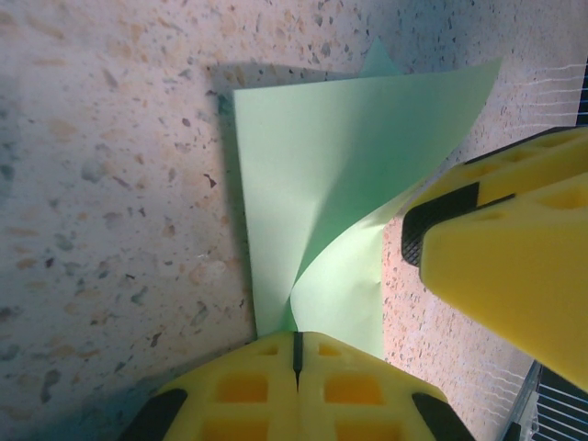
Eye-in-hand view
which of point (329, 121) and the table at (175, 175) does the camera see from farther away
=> I'd go with point (329, 121).
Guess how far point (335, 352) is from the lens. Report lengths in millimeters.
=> Looks like 78 mm.
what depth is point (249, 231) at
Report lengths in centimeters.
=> Depth: 8.0 cm.
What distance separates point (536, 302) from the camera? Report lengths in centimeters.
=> It's 6.5 cm away.
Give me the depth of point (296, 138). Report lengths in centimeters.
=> Approximately 8.5 cm.
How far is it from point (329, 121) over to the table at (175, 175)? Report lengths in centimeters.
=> It's about 4.4 cm.
